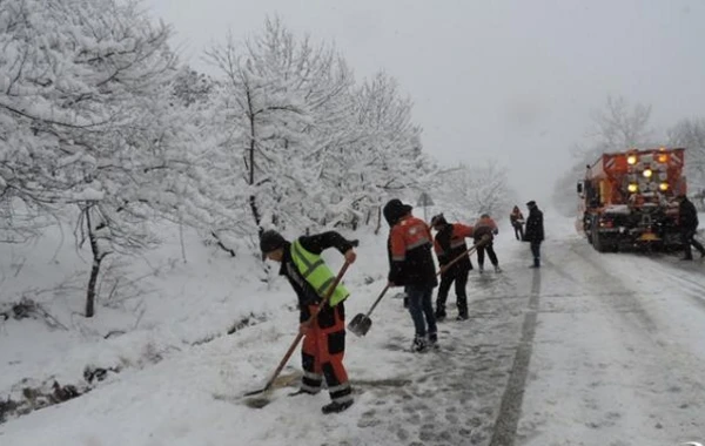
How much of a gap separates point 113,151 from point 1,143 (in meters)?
2.33

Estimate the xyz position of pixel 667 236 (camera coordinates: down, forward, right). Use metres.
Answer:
(0.36, 15.50, 8.47)

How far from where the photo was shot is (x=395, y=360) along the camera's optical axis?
6.50 metres

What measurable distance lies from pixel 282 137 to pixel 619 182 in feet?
34.0

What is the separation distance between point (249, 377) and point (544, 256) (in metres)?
13.4

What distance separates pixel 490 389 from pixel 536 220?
9.81 meters

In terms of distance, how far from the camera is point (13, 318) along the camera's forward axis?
8.39m

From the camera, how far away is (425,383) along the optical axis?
222 inches

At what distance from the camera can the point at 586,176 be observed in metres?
21.3

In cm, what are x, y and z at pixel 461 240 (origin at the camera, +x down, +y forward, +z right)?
(28, 934, 176)

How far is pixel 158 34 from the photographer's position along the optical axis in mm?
9516

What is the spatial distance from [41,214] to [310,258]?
4.82 meters

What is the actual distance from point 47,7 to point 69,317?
4.55 meters

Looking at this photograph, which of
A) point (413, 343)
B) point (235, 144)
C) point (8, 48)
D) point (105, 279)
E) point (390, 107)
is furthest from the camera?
point (390, 107)

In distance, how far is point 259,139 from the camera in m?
15.0

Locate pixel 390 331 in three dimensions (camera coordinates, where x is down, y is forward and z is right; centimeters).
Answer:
(151, 802, 53)

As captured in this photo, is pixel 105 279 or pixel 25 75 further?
pixel 105 279

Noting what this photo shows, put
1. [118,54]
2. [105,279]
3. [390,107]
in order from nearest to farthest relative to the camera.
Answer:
[118,54] → [105,279] → [390,107]

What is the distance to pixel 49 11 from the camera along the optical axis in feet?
24.8

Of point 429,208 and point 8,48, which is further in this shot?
point 429,208

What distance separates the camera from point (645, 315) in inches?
312

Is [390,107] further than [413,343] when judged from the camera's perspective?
Yes

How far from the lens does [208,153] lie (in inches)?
406
